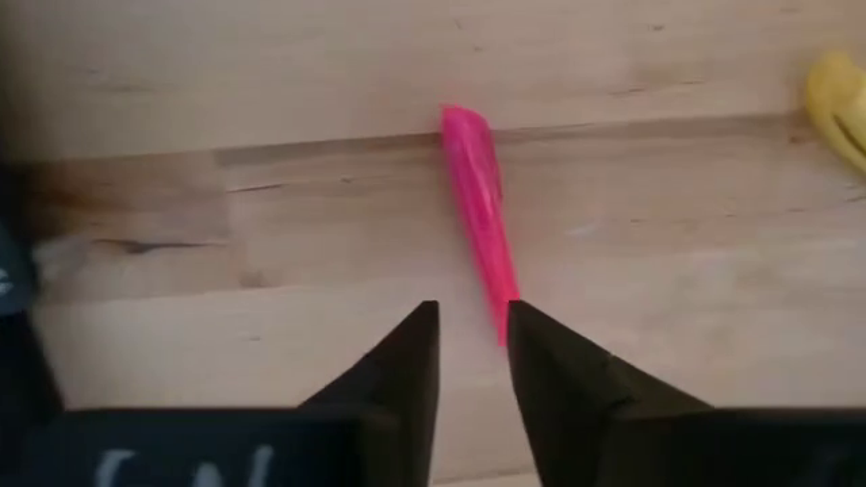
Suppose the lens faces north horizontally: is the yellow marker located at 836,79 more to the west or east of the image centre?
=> East.
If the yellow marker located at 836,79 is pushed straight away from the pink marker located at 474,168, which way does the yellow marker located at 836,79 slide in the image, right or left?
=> Right.
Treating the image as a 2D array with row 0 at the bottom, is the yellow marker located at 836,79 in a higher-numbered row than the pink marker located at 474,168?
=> Yes.
